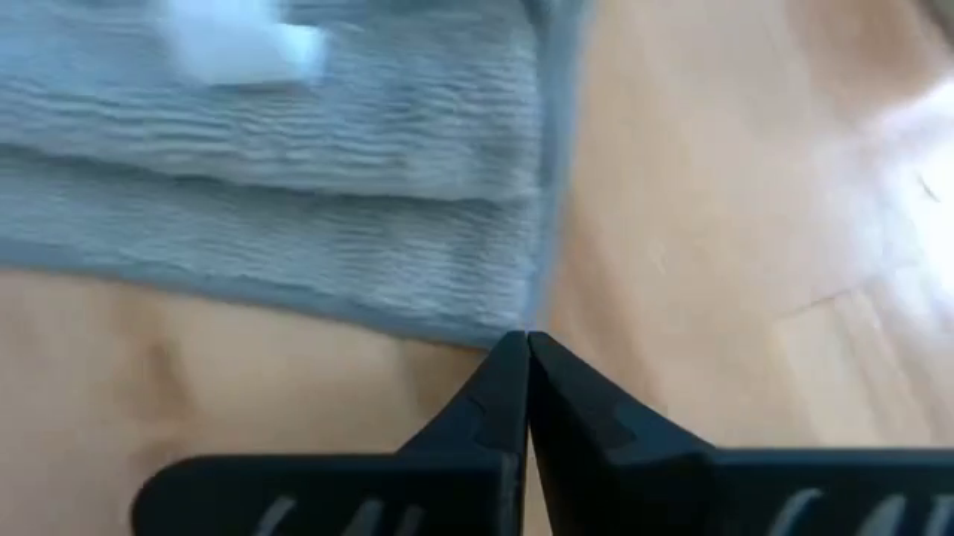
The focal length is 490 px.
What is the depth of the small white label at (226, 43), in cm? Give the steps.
Actual size ~ 3.5 cm
Endpoints: (164, 43), (325, 43)
Size in the image = 325 - 164 = 161 px
Distance from the camera = focal length * actual size / size in the image = 490 * 3.5 / 161 = 10.7 cm
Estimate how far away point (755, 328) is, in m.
0.12
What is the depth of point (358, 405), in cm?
10.9
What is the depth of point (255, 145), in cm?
10.6
